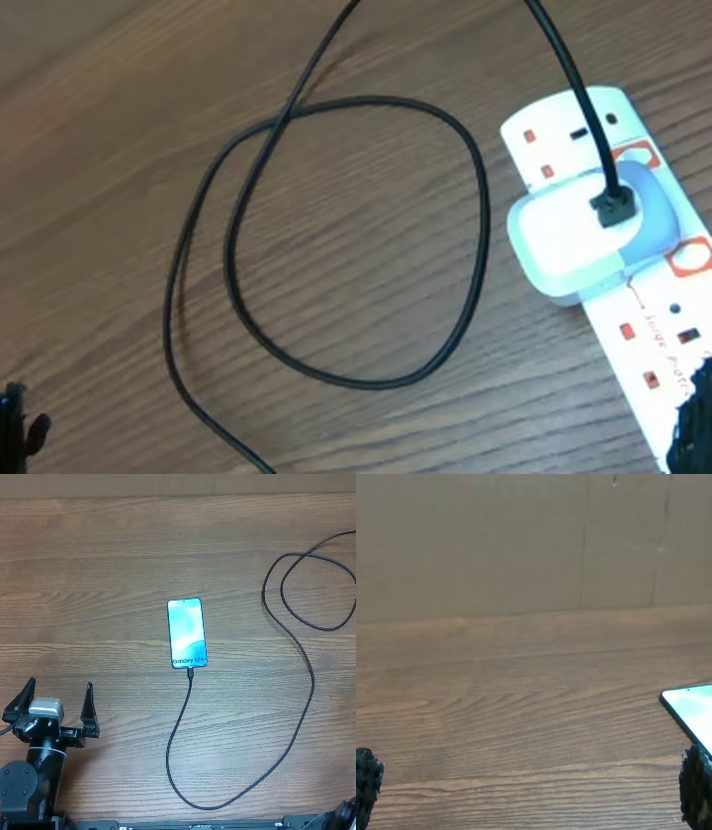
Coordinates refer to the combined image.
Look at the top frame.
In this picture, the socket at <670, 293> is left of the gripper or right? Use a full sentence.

Aligning the TCP with the socket at <670, 293> requires a shift to the right.

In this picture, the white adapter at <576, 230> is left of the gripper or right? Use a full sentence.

Aligning the TCP with the white adapter at <576, 230> requires a shift to the right.

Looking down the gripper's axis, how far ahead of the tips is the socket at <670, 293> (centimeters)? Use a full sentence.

For the fingertips to be even with the socket at <670, 293>, the arm must advance 18 cm.

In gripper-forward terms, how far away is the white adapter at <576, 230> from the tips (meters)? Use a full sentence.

Only counting the approach direction, the white adapter at <576, 230> is forward of the fingertip plane by 0.19 m.

